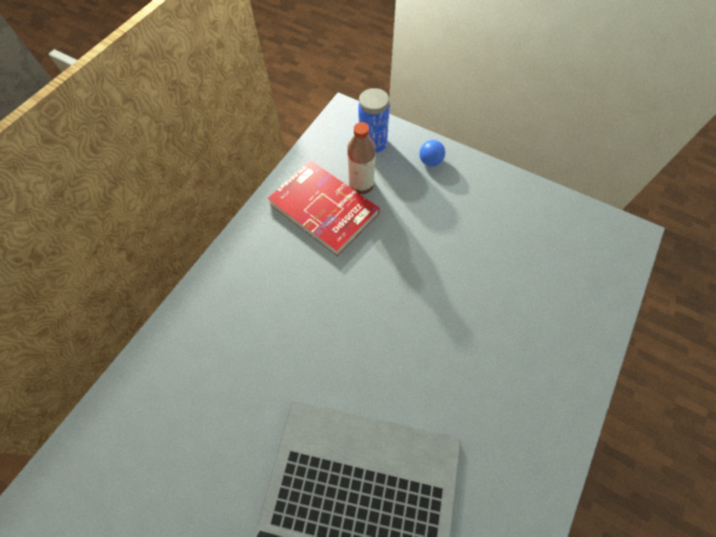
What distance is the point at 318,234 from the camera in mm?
898

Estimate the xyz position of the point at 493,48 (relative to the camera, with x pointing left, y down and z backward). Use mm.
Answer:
(-372, -603, -1159)

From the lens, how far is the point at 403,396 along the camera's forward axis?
774mm

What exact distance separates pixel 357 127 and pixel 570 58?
25.58 inches

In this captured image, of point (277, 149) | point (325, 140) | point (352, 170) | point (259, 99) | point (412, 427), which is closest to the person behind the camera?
point (412, 427)

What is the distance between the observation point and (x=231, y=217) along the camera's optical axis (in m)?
1.402

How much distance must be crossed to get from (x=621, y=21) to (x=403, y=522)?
113.1cm

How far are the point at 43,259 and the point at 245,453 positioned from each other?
0.577 m

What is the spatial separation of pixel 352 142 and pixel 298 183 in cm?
17.3

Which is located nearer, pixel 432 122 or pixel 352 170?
pixel 352 170

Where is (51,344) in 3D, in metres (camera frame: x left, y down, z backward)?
(0.714, 0.176, -0.983)

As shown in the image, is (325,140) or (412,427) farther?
(325,140)

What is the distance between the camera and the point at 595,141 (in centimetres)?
122.4

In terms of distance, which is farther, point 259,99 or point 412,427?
point 259,99

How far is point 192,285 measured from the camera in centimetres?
87.8

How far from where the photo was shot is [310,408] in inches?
29.73

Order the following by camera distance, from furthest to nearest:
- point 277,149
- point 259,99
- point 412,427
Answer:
1. point 277,149
2. point 259,99
3. point 412,427

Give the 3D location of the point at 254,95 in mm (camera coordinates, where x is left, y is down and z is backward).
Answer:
(299, -500, -1219)

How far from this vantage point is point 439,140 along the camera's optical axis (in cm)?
104.1

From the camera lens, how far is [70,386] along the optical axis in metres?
1.100

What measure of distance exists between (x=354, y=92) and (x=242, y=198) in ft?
3.406

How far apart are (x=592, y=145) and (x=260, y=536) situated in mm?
1283

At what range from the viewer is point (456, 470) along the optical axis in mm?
709
